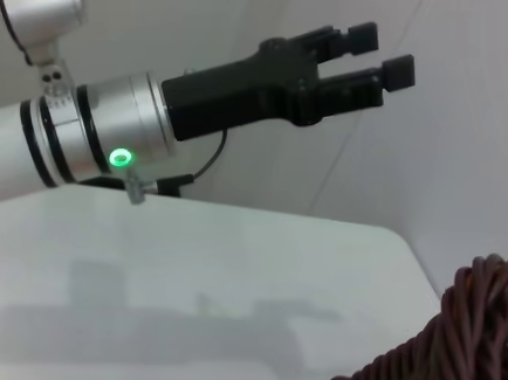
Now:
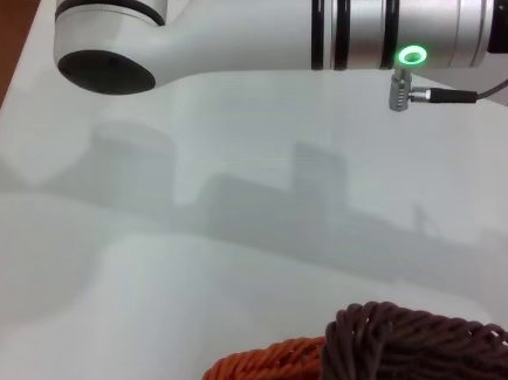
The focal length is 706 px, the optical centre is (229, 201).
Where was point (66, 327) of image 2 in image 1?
out of view
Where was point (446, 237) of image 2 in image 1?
[227, 315]
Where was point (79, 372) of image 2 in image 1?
out of view
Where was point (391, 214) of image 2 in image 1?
[176, 305]
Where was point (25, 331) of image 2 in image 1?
out of view
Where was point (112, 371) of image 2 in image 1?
out of view
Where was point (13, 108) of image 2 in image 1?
out of view
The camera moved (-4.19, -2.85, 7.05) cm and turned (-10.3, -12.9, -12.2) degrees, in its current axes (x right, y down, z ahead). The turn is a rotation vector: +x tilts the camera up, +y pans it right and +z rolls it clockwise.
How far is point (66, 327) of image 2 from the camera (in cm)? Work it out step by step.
In image 1: out of view, so can't triangulate
Estimated depth ≈ 43.2 cm
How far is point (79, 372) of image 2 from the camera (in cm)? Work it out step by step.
In image 1: out of view, so can't triangulate
Estimated depth ≈ 42.0 cm
